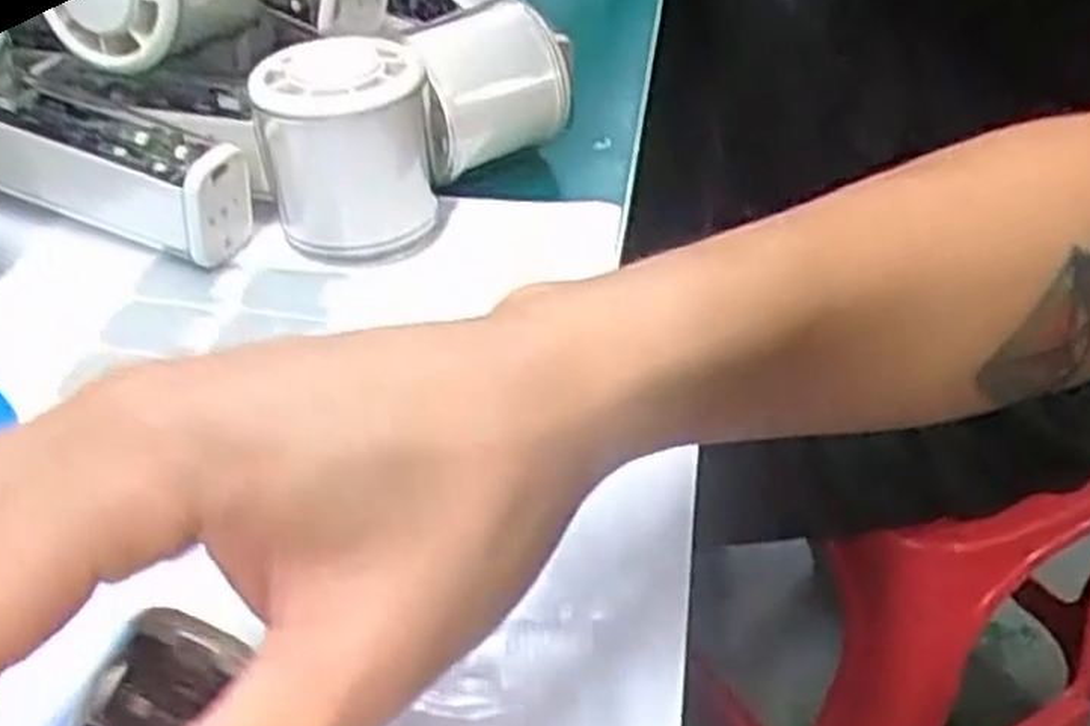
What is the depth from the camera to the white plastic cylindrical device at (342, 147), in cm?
37.8
